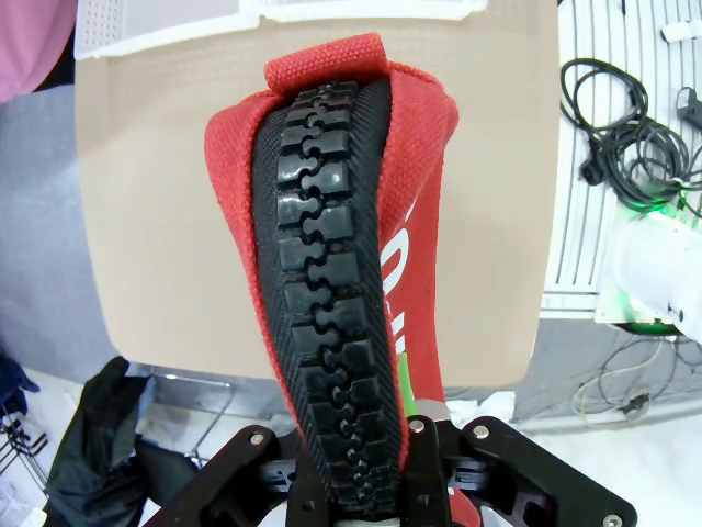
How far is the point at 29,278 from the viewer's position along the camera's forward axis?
1.65 m

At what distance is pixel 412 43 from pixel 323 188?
0.38 m

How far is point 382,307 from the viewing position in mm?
65

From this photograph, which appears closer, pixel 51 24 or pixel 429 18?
pixel 429 18

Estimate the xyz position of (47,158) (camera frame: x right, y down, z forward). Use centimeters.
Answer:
(-140.6, -51.2, 140.1)

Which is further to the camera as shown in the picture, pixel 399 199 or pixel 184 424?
pixel 184 424

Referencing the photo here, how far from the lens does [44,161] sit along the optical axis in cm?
140.8

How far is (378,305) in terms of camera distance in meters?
0.07

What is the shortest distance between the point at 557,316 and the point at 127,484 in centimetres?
174.3

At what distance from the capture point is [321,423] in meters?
0.07

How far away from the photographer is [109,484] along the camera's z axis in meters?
1.25

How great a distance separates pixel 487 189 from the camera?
1.325 ft

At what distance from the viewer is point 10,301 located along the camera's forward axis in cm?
173.4

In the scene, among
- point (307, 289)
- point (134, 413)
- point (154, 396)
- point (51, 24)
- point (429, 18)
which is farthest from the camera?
point (154, 396)

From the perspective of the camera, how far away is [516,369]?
473 mm

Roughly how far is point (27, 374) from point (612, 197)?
9.887 ft

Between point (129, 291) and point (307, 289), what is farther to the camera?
point (129, 291)

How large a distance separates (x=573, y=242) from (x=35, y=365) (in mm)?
2755

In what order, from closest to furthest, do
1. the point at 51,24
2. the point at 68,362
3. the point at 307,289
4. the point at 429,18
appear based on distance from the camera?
1. the point at 307,289
2. the point at 429,18
3. the point at 51,24
4. the point at 68,362

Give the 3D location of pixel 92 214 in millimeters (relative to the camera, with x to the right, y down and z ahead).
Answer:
(-355, -75, 461)

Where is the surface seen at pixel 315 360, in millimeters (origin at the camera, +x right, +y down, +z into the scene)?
(-6, 15, 66)

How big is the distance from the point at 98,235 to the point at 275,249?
53.0 cm

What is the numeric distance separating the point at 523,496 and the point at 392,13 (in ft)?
1.32
